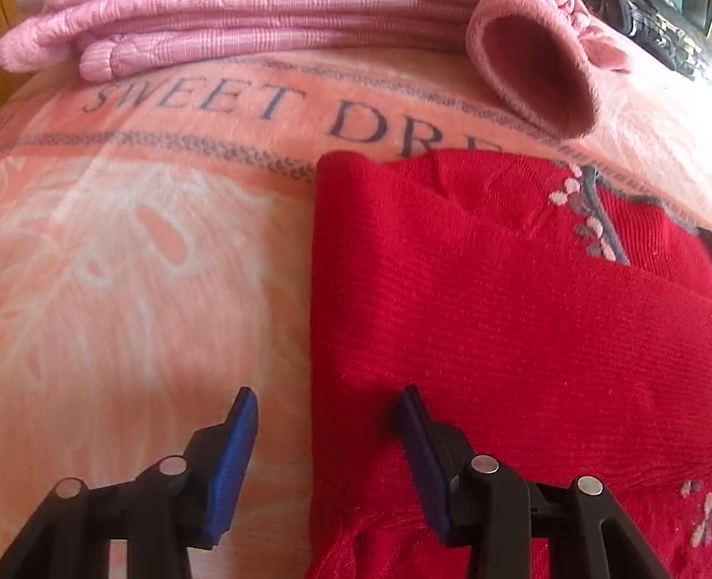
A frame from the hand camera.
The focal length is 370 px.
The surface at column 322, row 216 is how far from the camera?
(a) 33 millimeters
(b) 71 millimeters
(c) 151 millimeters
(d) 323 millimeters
(c) 151 millimeters
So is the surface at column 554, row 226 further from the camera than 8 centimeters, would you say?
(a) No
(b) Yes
(b) Yes
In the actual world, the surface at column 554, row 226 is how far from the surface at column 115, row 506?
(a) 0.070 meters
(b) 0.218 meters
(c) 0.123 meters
(b) 0.218 meters
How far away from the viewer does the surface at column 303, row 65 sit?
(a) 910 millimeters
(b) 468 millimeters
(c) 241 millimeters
(c) 241 millimeters
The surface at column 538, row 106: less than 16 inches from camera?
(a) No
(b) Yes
(b) Yes
